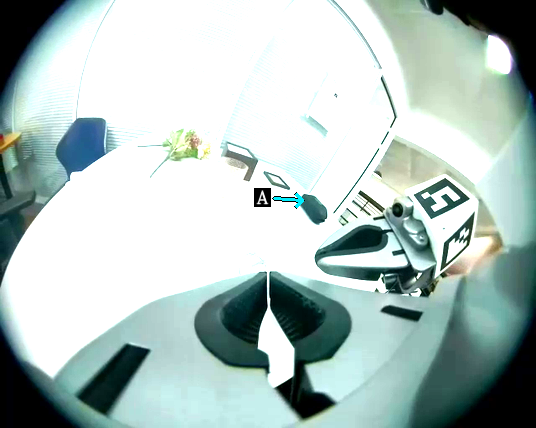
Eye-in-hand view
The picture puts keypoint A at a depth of 533 mm.
